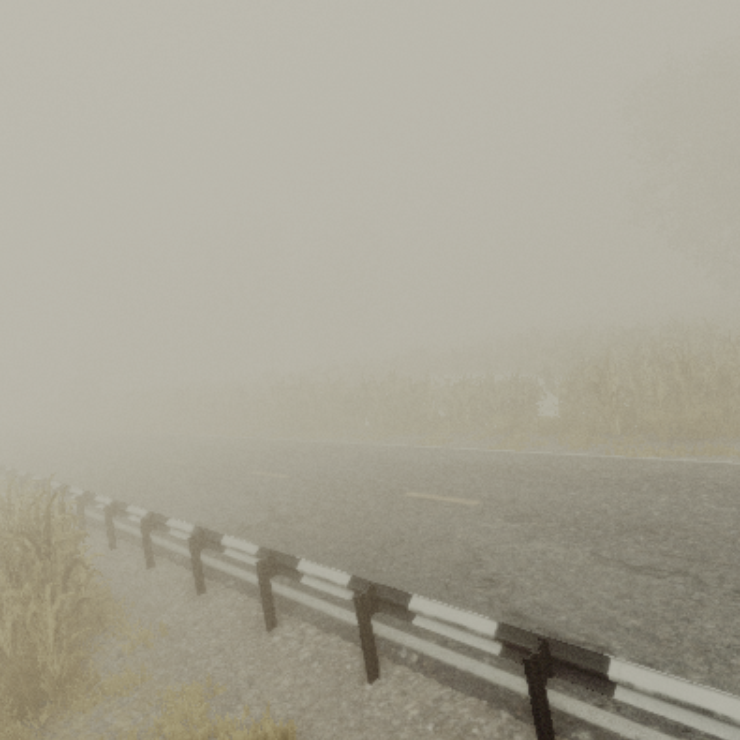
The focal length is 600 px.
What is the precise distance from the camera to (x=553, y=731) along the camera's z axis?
5.10 metres

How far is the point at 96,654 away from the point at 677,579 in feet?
23.7

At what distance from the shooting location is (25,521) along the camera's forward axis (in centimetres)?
884

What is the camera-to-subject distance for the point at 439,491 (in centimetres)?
1183

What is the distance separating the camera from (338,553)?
9.72 m

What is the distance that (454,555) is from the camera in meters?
8.84

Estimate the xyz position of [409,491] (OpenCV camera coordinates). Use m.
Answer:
(0.73, 2.31, 12.15)

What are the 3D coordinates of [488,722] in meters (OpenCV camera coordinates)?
(1.02, 3.04, 5.74)

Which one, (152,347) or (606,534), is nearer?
(606,534)

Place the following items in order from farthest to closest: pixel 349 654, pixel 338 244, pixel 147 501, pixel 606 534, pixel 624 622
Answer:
pixel 338 244 > pixel 147 501 > pixel 606 534 > pixel 349 654 > pixel 624 622

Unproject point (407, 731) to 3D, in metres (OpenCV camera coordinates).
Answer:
(0.31, 3.18, 5.83)

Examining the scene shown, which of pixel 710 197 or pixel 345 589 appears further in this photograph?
pixel 710 197

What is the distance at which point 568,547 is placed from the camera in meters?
8.40

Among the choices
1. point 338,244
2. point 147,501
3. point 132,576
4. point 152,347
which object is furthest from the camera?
point 338,244

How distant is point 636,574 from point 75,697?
6534 mm

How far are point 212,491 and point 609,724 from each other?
11.4 meters

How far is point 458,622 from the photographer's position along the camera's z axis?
19.2 ft

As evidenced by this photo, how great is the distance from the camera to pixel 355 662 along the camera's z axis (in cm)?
702

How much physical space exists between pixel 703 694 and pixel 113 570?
10.0 m

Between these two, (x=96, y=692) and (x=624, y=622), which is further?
(x=96, y=692)

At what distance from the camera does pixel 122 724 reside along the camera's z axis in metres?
6.65

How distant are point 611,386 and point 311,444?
360 inches
